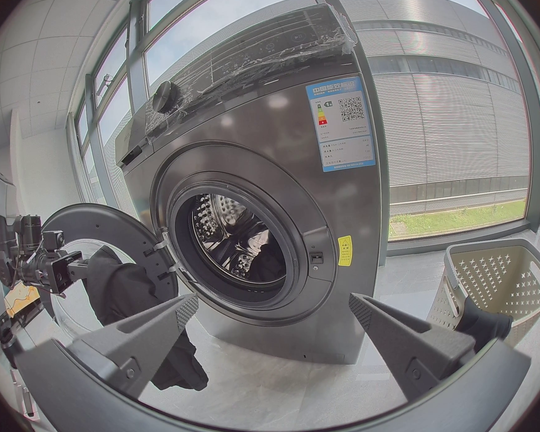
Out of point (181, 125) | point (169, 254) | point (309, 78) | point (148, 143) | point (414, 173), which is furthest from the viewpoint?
point (414, 173)

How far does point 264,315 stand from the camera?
1.216ft

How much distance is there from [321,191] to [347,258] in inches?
4.49

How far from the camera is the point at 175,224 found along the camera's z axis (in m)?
0.35

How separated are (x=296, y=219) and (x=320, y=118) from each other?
5.66 inches

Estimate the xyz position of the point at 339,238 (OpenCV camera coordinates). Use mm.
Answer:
(100, 32, 222)

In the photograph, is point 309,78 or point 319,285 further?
point 319,285

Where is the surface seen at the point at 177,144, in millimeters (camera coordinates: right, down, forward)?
(-165, -126, 249)

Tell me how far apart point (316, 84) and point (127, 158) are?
450 mm

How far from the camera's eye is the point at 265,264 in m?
0.55

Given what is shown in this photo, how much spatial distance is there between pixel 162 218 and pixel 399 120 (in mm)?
999

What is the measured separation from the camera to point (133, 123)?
0.888ft

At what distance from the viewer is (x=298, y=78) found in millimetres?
155

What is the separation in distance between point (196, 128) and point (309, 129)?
0.17 meters

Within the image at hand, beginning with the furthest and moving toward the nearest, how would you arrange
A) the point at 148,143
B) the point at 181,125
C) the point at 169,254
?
the point at 169,254 > the point at 148,143 > the point at 181,125

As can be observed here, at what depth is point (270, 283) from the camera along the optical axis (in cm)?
41.7

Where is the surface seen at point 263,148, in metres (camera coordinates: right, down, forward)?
(-0.008, -0.091, 0.208)

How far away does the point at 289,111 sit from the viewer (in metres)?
0.18

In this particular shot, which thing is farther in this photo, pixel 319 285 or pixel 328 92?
pixel 319 285

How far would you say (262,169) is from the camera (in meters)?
0.23

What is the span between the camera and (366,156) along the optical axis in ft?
0.55

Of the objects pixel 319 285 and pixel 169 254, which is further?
pixel 169 254

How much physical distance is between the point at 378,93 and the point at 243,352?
1237 millimetres
